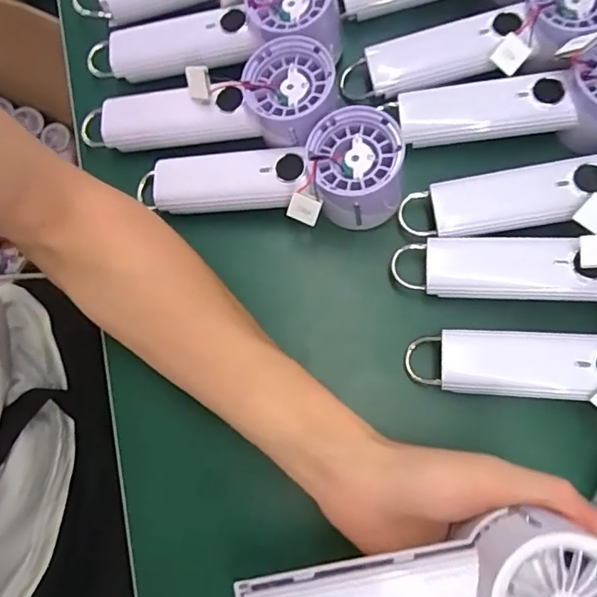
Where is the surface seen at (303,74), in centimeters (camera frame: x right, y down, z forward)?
(0.3, -15.0, 35.2)

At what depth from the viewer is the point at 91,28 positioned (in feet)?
1.344

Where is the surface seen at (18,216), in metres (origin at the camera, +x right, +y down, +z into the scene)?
(-0.161, -0.047, 0.295)

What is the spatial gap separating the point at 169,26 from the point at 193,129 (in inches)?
3.59

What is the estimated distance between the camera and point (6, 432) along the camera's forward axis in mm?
404

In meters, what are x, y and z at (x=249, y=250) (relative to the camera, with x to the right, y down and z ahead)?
(-0.038, -0.037, 0.403)

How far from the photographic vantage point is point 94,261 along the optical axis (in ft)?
1.031

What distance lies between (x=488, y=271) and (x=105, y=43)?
335 mm

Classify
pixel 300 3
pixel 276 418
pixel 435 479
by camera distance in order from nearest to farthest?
pixel 435 479 → pixel 276 418 → pixel 300 3

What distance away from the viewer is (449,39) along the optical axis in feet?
1.247

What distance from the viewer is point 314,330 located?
0.397 metres

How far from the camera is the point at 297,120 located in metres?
0.340

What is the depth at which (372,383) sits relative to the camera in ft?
1.260

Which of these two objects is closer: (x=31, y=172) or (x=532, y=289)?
(x=31, y=172)

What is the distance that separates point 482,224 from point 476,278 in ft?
0.124

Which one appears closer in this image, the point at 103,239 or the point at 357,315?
the point at 103,239

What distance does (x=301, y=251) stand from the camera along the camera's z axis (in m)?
0.400

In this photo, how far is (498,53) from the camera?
1.203 ft

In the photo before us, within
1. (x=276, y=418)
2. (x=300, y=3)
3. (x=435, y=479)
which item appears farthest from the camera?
(x=300, y=3)

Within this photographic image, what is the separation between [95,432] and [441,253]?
0.394 meters

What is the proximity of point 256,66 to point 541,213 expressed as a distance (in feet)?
0.705

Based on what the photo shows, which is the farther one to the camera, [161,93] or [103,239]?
[161,93]

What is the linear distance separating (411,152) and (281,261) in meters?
0.126
